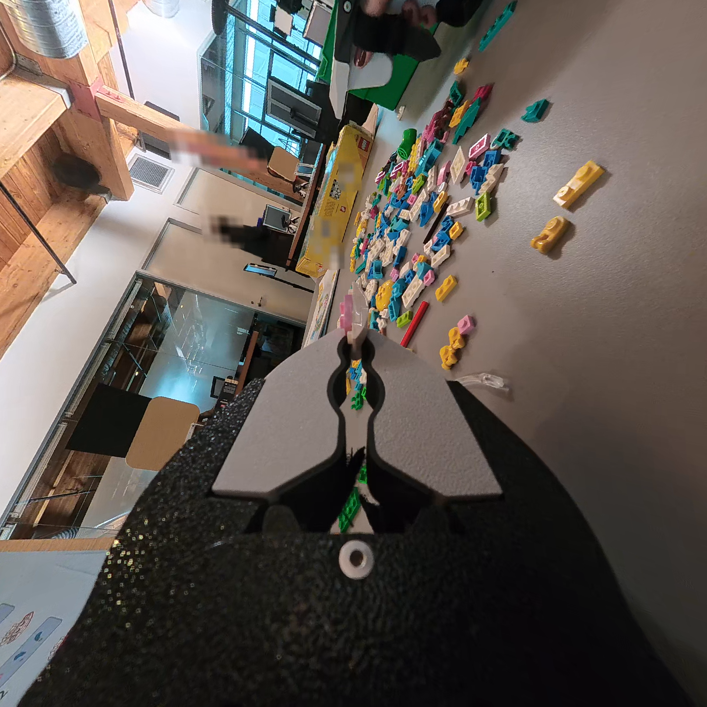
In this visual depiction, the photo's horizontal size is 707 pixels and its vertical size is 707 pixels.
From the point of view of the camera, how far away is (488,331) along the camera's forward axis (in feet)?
0.477

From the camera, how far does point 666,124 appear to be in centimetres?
9.7

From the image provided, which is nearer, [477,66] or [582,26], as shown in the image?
[582,26]

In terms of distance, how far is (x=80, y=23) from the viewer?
218.6 centimetres

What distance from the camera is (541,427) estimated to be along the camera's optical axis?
10.8 centimetres

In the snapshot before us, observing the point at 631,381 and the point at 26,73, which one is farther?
the point at 26,73

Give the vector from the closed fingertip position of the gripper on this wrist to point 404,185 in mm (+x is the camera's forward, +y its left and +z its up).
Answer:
(158, -51, 161)

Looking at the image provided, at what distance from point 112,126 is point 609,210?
4806mm

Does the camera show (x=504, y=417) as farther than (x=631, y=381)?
Yes

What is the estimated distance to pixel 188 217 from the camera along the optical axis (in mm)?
4275

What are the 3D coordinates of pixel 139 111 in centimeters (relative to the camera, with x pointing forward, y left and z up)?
(300.7, 217.4, 245.4)

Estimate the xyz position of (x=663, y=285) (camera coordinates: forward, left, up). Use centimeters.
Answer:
(8.6, -9.0, 2.0)

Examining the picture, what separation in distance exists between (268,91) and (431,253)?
205.4cm

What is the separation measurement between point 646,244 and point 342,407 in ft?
0.849

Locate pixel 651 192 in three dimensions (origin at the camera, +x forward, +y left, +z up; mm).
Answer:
(96, -96, 52)

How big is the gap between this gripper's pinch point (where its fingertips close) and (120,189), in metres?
5.195

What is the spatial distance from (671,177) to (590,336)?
5.2 cm

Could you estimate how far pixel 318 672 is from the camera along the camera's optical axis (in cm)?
3.9

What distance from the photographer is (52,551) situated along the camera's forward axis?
319 millimetres

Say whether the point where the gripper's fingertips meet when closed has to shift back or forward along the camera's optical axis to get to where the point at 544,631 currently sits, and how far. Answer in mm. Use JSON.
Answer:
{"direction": "back", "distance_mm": 102}

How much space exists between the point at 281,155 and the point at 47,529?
14.012ft

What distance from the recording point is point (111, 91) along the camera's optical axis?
116.76 inches

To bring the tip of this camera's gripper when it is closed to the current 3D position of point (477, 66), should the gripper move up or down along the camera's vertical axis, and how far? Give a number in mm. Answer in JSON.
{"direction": "up", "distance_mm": 224}

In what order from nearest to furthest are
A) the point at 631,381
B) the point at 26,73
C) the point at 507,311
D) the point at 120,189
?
the point at 631,381 → the point at 507,311 → the point at 26,73 → the point at 120,189

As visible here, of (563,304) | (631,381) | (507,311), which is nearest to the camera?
(631,381)

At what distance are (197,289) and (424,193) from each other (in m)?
4.304

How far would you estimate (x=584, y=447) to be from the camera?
9.3 cm
